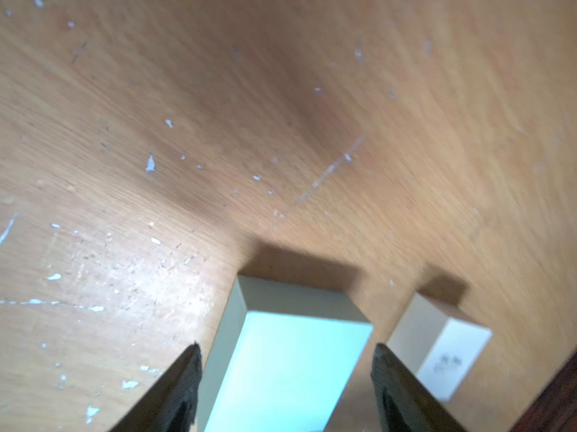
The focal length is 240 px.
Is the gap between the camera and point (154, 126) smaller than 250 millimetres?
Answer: Yes.
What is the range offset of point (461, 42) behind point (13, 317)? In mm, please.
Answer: 51 millimetres.
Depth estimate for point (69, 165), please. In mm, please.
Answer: 105 millimetres.
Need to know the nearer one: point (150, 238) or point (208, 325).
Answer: Point (150, 238).
